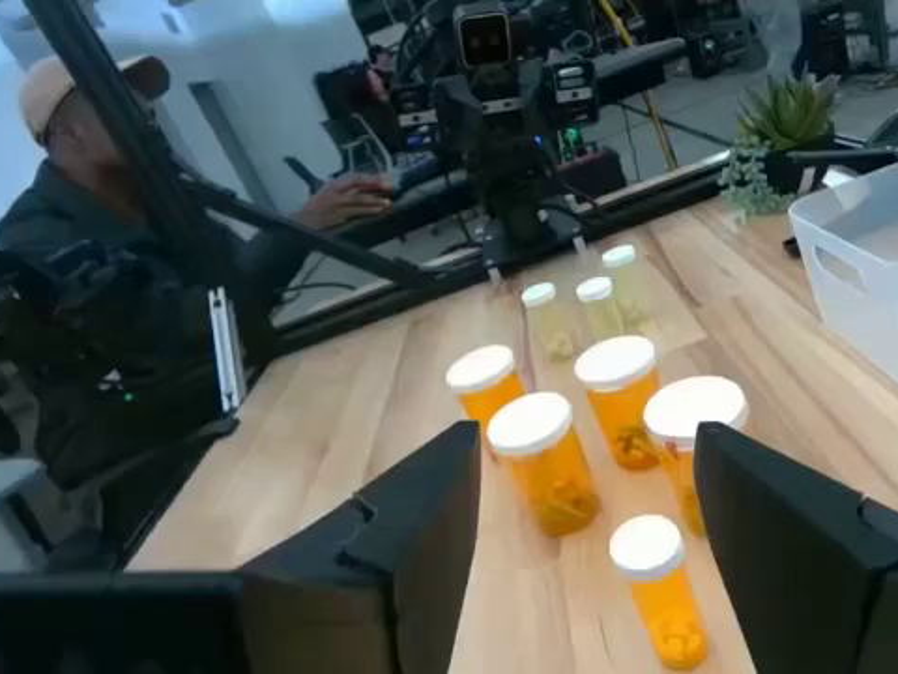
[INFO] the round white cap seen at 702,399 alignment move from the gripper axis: right: 0.06 m and down: 0.06 m
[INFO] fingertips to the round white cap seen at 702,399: 0.18 m
